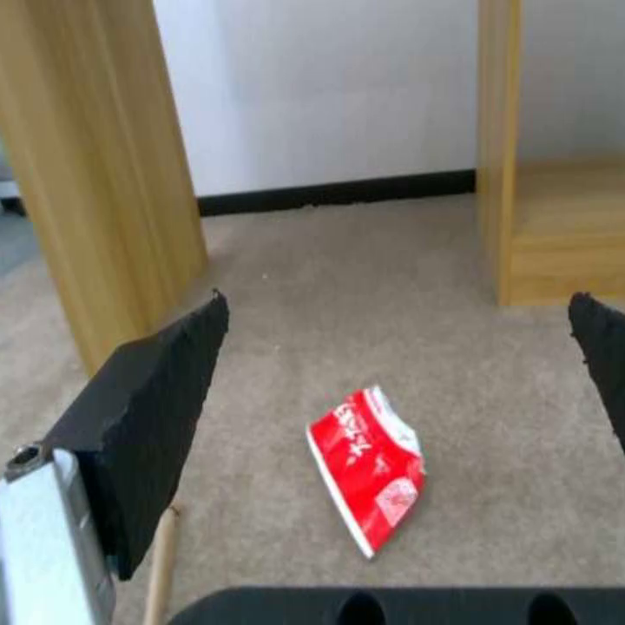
(1) Set the gripper width for the red wrapper: how wide is it? In cm, please. Say it as you would aloud.
Solution: ten centimetres
(2) Using depth, how far is the red wrapper at [367, 452] from the stick at [161, 561]? In cm, please. Say it as you would aloud.
Solution: twenty-two centimetres
(3) please estimate depth for the stick
In cm, please. Say it as you would aloud.
Solution: forty-one centimetres
